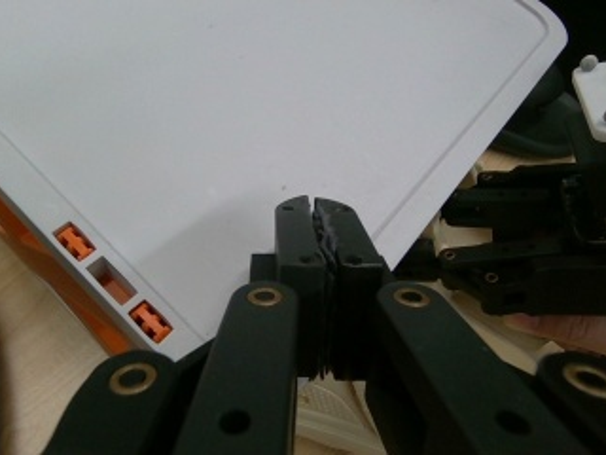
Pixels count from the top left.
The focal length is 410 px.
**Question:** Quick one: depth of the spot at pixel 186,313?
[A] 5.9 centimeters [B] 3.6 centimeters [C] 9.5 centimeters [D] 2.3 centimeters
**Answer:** C

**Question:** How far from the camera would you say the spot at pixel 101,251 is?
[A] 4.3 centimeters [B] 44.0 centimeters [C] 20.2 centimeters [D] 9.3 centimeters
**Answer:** D

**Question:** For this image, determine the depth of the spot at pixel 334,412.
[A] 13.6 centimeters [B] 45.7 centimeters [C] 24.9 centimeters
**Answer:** C

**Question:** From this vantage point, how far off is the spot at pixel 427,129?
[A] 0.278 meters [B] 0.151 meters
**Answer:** B

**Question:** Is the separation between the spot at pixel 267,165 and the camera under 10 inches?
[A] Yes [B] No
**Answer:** A

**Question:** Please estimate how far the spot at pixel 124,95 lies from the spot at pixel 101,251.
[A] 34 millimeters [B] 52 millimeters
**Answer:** B

